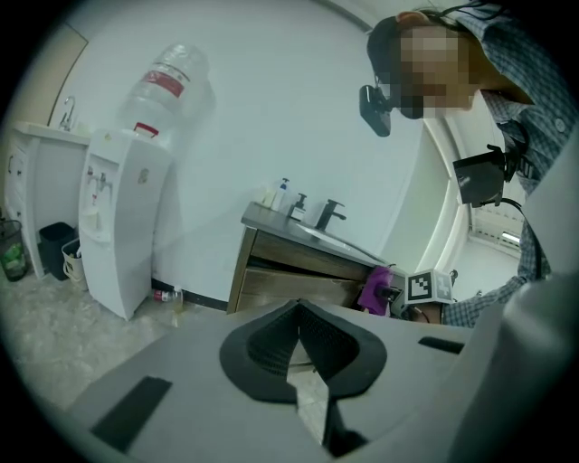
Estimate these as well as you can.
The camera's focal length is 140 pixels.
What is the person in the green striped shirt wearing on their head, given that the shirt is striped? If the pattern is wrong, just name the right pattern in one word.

Checkered

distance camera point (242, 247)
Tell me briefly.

9.6 in from the camera.

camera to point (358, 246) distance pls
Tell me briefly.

That's 38.1 in.

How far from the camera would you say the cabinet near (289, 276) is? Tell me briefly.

It's roughly 11.6 in from the lens.

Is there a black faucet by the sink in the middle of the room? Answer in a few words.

Yes, there is.

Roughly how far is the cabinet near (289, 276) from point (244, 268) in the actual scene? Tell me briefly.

They're about 3.9 in apart.

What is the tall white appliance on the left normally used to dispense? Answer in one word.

Water

